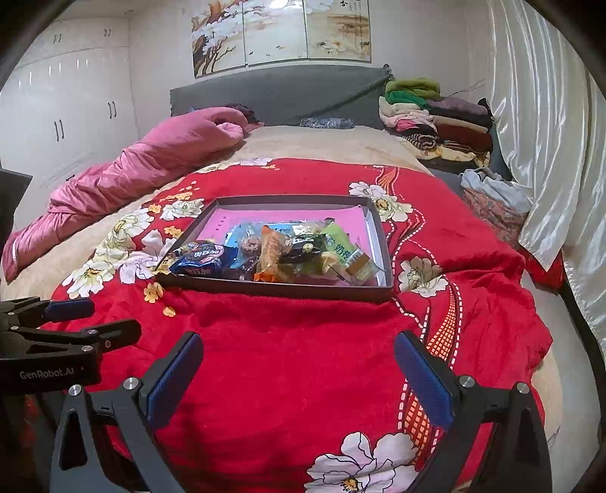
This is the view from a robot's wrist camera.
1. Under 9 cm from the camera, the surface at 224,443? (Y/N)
N
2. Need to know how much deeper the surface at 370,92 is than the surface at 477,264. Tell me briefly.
By about 129.4 cm.
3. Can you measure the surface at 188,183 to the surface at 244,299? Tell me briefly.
~51.5 cm
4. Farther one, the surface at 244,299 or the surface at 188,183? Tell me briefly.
The surface at 188,183.
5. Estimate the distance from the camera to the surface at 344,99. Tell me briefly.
It's roughly 163.2 cm from the lens.
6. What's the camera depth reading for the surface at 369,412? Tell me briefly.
Close to 16.2 cm.
